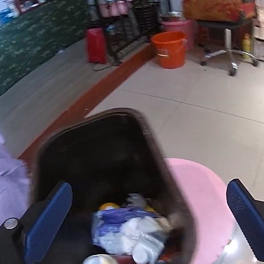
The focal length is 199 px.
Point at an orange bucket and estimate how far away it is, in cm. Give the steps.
Pixel: (169, 48)
Opposite edges: (155, 53), (186, 46)
Apparent size = √((186 − 155)² + (53 − 46)²) = 32 px
Physical size ≈ 25.7 cm
Distance = focal length × physical size / apparent size = 199 × 25.7 / 32 = 159.8 cm
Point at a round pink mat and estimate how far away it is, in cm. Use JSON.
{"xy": [201, 194], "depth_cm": 50.6}
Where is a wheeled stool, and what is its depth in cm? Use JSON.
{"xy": [227, 48], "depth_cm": 145.6}
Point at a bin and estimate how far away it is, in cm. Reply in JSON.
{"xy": [101, 145], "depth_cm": 37.4}
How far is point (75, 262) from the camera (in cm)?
26.0
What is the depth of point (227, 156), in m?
0.906
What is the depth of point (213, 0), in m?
1.078
